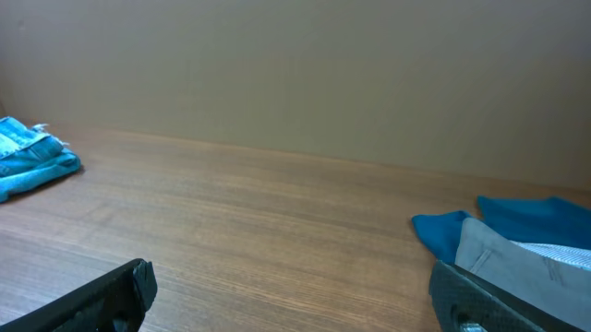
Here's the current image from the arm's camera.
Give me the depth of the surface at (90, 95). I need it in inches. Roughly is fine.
That's 29 inches.

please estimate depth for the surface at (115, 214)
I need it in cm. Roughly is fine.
Somewhere near 43 centimetres.

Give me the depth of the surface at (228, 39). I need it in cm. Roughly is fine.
The camera is 57 centimetres from the surface at (228, 39).

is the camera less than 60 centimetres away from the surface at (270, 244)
yep

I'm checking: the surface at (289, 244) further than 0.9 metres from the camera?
nope

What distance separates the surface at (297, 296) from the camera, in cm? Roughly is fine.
That's 31 centimetres.

